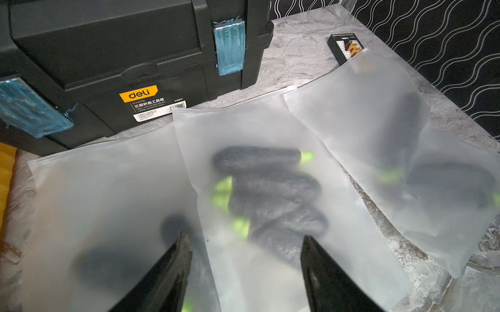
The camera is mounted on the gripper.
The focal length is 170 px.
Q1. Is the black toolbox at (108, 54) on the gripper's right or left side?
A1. Left.

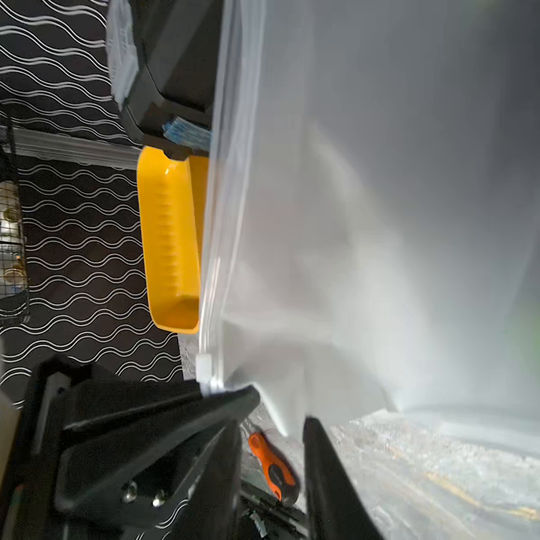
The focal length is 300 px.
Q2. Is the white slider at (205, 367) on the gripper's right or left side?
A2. Left.

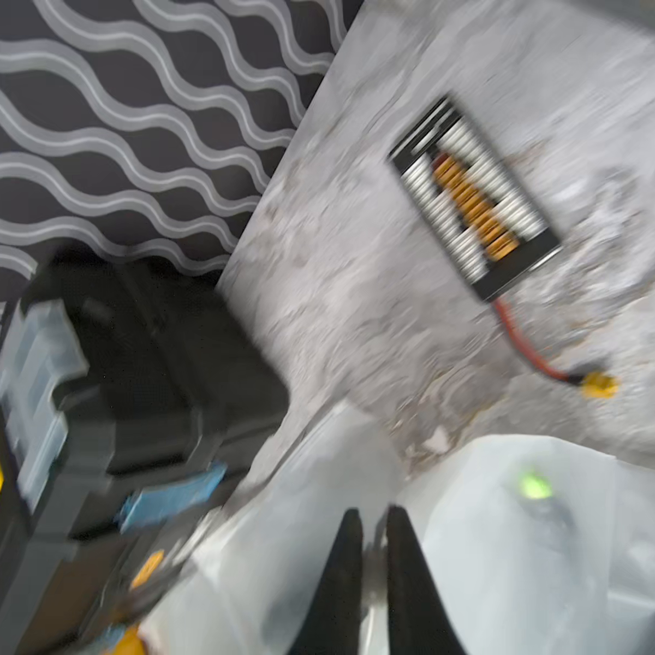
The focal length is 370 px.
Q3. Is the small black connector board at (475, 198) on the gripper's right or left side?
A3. Right.

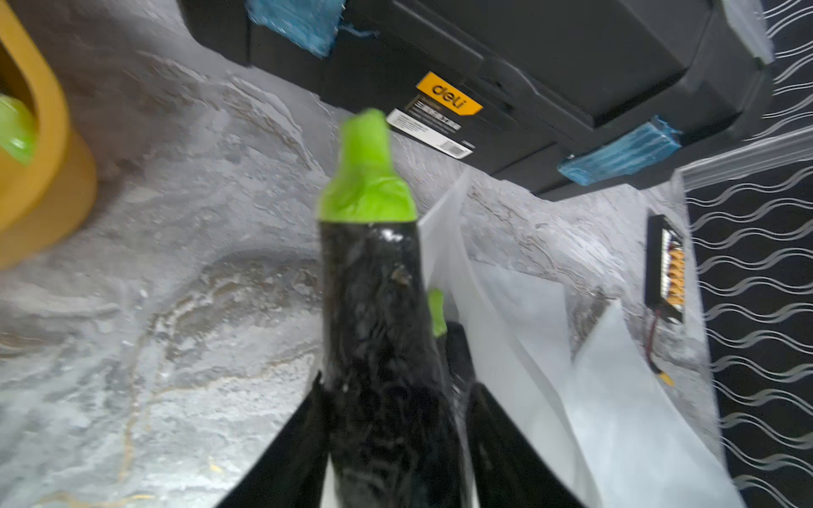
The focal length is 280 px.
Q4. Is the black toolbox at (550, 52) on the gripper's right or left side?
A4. Right.

